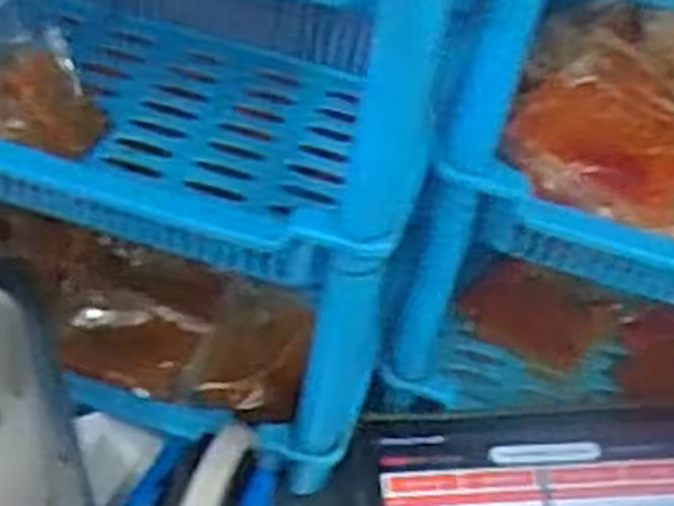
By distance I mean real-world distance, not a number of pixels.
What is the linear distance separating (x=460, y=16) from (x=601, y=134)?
121 mm

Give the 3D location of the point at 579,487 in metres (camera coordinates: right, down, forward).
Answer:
(0.115, 0.112, 0.543)

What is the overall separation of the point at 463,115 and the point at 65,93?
18.8cm

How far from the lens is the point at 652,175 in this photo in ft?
1.71

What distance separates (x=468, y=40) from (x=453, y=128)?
43 millimetres

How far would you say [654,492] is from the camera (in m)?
0.54

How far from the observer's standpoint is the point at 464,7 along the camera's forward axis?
423mm

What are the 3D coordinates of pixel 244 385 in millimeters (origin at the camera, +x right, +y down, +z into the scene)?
(-49, 70, 596)

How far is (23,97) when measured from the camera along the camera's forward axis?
498 mm

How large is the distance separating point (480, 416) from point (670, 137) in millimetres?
158

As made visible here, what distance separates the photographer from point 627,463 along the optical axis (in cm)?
55.4

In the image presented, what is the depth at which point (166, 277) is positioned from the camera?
2.091 feet

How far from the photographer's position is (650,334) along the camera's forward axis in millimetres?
674

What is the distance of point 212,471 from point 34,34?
0.711ft

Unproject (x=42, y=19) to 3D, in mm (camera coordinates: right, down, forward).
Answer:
(-134, -105, 518)

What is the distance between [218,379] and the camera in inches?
23.78

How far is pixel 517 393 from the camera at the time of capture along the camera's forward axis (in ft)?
2.06
